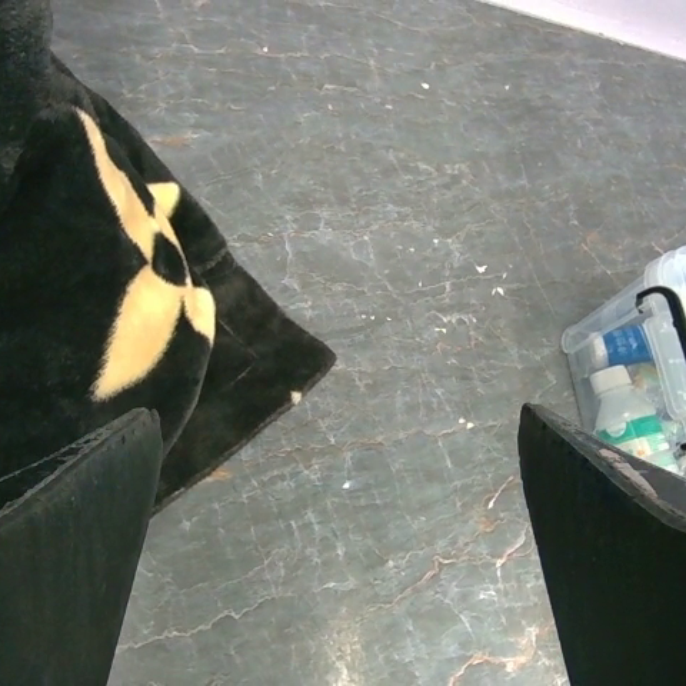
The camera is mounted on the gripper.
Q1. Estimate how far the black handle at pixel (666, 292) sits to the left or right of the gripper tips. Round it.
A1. Maybe 22 cm right.

